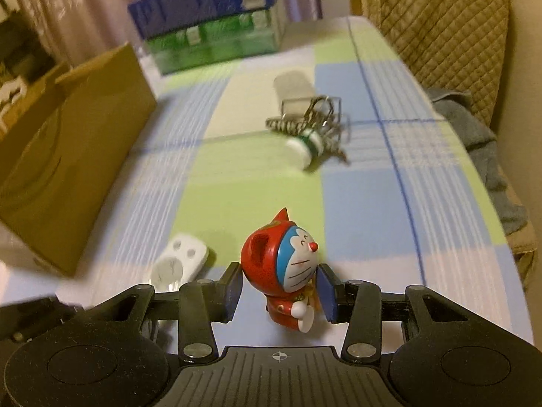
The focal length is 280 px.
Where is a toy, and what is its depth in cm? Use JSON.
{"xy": [279, 257], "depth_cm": 12.5}
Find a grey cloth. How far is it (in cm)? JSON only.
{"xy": [478, 138], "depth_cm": 52.9}
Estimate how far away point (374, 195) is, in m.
0.246
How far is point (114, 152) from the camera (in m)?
0.339
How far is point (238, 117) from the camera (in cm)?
36.6
